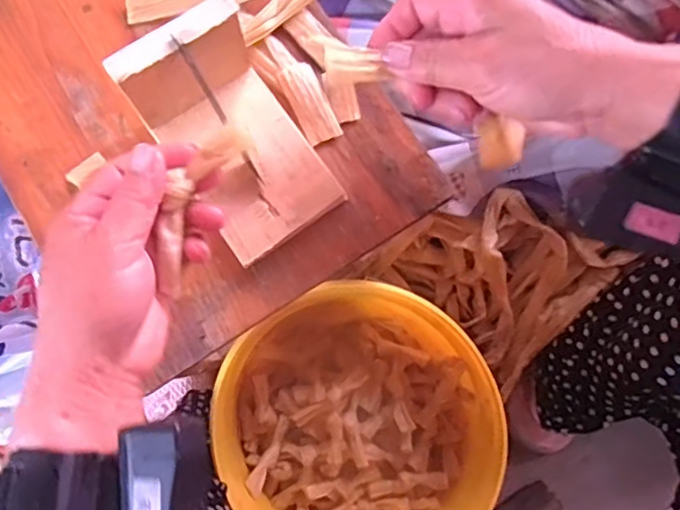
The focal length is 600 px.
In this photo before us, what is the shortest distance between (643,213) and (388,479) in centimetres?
41.0

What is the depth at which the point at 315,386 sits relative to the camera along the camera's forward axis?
611 mm

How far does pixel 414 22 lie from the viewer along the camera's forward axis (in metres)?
0.316

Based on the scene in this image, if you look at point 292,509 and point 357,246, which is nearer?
point 357,246

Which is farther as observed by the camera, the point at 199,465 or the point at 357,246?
the point at 357,246

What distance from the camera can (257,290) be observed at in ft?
1.186

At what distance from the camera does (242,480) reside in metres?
0.568

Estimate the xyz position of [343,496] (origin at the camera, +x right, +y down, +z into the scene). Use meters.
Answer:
(0.002, 0.237, 0.606)

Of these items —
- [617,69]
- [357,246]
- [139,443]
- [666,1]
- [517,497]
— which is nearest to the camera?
[139,443]

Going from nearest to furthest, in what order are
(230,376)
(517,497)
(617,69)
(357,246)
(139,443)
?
(139,443)
(617,69)
(357,246)
(230,376)
(517,497)

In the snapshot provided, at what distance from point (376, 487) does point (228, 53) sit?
0.452 meters

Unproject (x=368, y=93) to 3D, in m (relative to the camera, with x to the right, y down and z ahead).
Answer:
(0.018, -0.104, 0.383)

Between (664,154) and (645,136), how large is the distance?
12 mm

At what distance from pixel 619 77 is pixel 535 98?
3.4 centimetres

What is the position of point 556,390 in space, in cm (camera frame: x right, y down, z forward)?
(22.6, 14.1, 67.0)

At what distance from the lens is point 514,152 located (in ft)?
1.333

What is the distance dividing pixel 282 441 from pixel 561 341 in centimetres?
30.7

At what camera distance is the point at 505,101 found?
28.8 cm

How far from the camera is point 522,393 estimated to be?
2.462 ft

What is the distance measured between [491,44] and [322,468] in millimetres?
465

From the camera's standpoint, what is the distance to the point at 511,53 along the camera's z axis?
276 millimetres

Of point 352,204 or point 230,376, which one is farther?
point 230,376

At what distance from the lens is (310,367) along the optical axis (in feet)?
2.074
